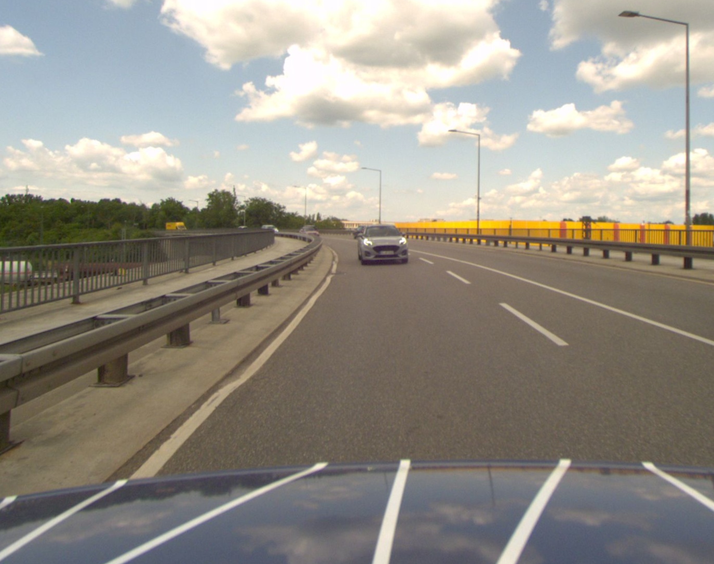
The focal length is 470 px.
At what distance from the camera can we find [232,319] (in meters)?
8.21

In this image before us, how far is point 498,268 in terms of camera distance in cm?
1565

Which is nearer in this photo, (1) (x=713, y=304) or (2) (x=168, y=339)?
(2) (x=168, y=339)

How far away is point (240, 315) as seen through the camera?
843cm

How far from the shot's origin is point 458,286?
11.7 m

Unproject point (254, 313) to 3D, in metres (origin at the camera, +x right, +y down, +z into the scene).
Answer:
(-1.76, 0.52, 8.76)

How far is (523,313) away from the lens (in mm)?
8256

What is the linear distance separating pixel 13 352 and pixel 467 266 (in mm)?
13382

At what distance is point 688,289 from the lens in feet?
32.6

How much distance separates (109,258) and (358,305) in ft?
15.6

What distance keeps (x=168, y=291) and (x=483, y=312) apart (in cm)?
686

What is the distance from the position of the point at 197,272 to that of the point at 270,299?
203 inches

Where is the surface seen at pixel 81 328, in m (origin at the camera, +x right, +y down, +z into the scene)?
(-3.89, 0.62, 7.40)

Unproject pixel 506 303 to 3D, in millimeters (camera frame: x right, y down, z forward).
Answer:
(3012, 426, 9258)

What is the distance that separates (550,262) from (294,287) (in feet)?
33.2

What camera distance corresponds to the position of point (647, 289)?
10306 millimetres

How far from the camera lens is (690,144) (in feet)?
49.5

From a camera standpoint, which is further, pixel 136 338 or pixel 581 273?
pixel 581 273

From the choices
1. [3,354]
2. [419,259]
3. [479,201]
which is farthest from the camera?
[479,201]

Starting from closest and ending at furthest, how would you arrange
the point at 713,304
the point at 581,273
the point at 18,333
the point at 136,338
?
the point at 136,338 → the point at 18,333 → the point at 713,304 → the point at 581,273

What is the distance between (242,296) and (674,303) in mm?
7818

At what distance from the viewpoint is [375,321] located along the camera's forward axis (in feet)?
26.9

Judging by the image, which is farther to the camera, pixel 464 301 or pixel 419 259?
pixel 419 259
